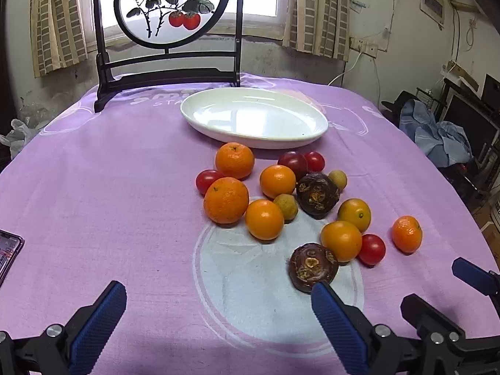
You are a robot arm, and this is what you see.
If I tell you to grab whichever is farther left in the image, which do you take, the small red tomato at (371, 254) or the orange at (226, 196)?
[a] the small red tomato [b] the orange
b
When the small red tomato at (371, 254) and the orange at (226, 196) are slid together sideways, which edge of the orange at (226, 196) makes contact, left or right?
[a] right [b] left
a
